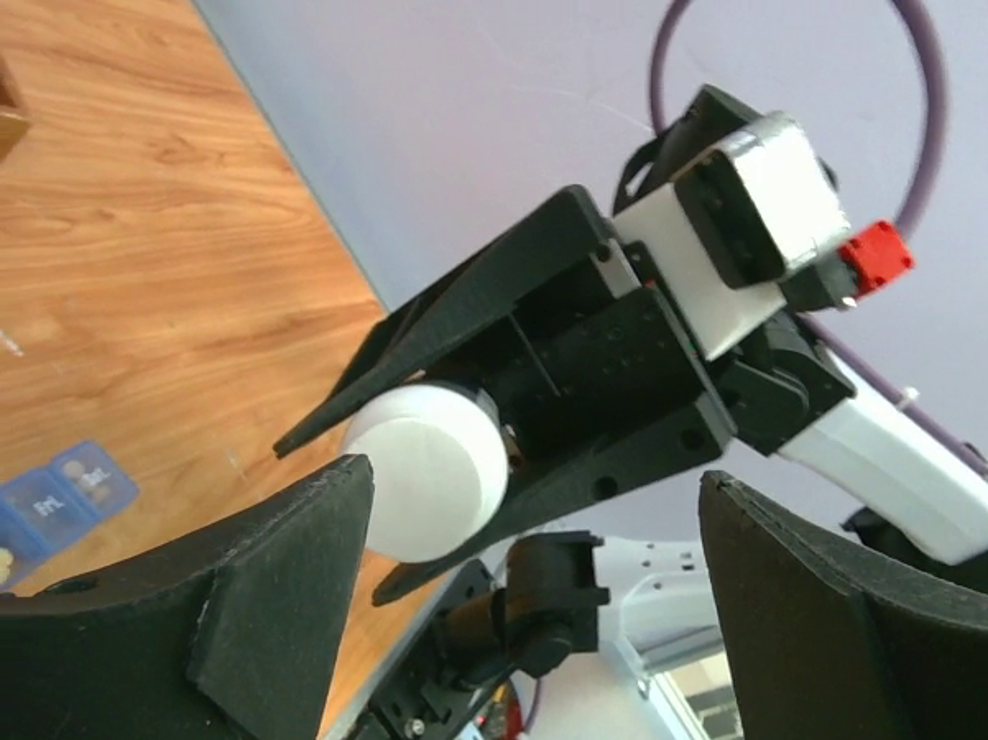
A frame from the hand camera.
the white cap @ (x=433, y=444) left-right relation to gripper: left
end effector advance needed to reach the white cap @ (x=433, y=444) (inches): 0.6
